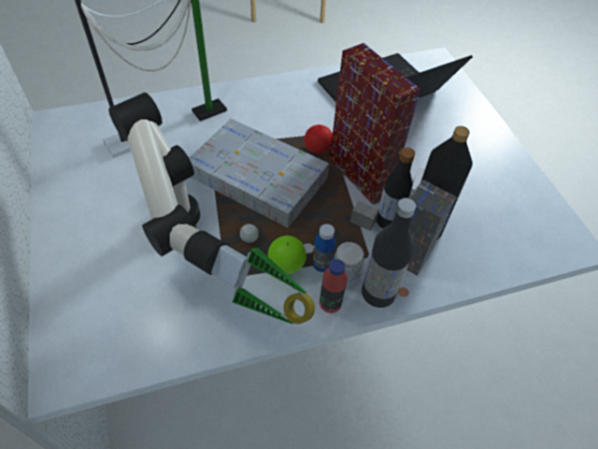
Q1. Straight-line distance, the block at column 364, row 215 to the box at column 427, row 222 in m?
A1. Approximately 0.204 m.

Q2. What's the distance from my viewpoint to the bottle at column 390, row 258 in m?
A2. Approximately 0.945 m.

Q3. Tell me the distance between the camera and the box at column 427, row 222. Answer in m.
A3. Approximately 1.006 m.

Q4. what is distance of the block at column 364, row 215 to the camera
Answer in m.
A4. Approximately 1.183 m.

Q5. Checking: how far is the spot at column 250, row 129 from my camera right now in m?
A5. Approximately 1.330 m.

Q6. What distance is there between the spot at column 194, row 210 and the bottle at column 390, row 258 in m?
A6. Approximately 0.487 m.

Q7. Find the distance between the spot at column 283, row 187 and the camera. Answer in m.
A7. Approximately 1.213 m.

